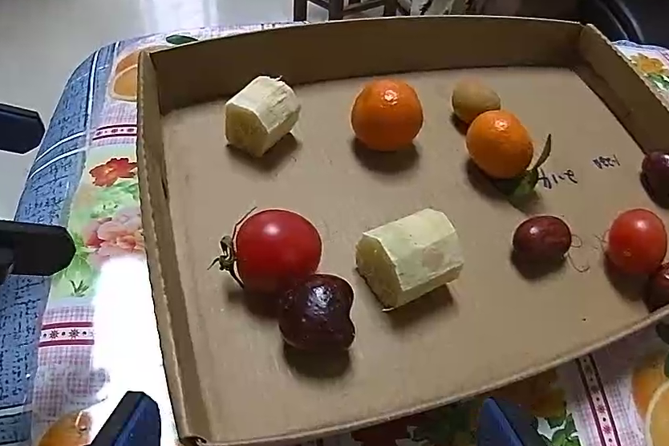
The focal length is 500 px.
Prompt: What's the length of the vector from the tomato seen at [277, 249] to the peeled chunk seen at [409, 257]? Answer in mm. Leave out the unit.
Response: 48

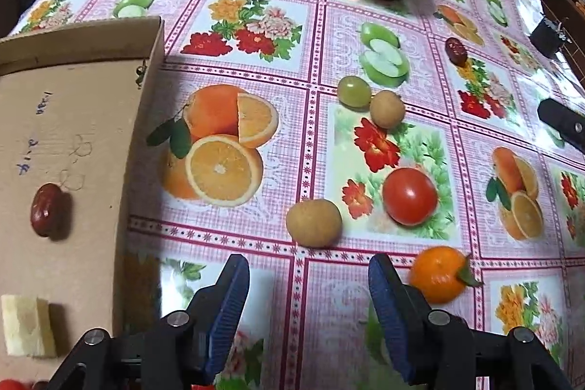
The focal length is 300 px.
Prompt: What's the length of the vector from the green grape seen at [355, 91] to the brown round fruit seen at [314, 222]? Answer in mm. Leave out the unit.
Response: 103

